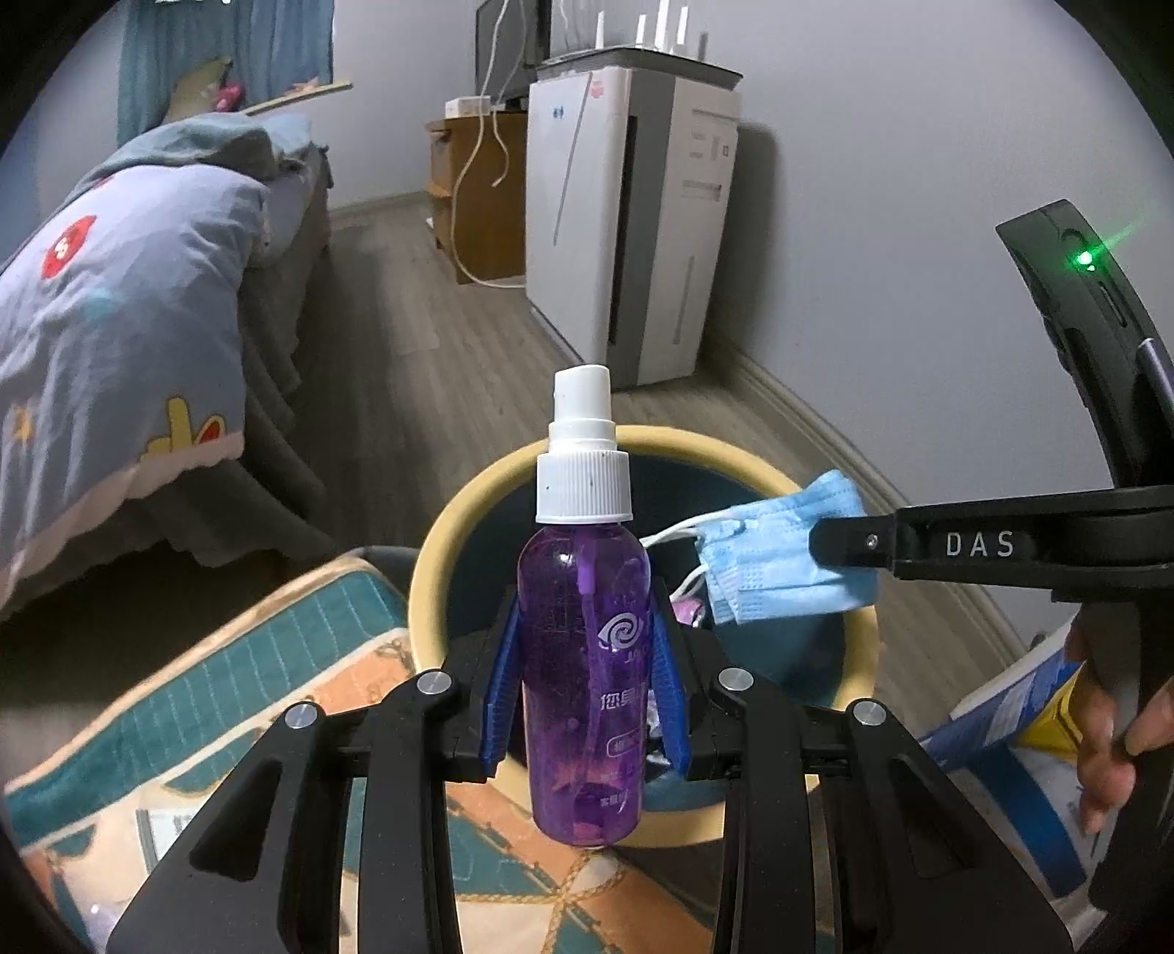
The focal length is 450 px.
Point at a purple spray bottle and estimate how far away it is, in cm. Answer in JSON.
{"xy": [585, 581], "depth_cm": 10.0}
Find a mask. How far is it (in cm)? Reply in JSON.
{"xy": [756, 571], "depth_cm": 17.3}
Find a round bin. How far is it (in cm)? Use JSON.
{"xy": [682, 472], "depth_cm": 31.9}
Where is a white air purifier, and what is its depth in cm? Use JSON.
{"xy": [633, 130], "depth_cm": 48.6}
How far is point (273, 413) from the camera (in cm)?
45.6
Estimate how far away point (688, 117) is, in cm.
48.9
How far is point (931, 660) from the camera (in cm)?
45.1
